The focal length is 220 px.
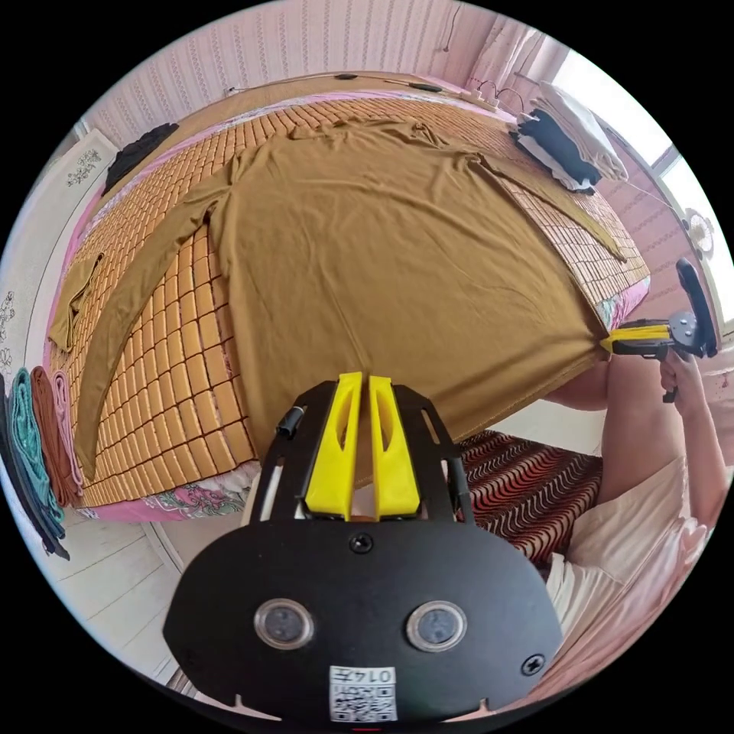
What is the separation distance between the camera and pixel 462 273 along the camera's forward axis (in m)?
0.202

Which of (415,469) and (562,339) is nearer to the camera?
(415,469)

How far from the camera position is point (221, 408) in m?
0.167

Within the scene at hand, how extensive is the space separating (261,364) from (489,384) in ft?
0.698

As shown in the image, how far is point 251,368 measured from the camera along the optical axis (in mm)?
172

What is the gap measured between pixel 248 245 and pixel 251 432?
192 millimetres

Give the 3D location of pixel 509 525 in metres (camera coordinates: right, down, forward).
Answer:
(0.211, 0.230, 0.237)

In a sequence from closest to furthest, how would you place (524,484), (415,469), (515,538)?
(415,469) < (515,538) < (524,484)

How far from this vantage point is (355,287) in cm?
18.8

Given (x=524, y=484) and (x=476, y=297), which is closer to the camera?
(x=476, y=297)

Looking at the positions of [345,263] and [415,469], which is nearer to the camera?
[415,469]

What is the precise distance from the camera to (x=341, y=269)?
0.190m

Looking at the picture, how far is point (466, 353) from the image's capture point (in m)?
0.189

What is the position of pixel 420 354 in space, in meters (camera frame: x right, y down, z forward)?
(0.044, -0.017, 0.186)

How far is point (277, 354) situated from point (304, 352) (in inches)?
0.98

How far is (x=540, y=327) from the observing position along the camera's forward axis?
200 mm

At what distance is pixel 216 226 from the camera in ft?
0.594

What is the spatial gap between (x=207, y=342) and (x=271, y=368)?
0.263 feet

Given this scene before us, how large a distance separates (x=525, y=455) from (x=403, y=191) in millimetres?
534

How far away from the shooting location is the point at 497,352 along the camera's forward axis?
0.192 metres

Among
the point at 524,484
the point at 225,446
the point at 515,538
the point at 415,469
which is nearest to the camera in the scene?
the point at 415,469

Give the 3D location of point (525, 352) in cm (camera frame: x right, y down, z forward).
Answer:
(16.6, -2.2, 19.6)
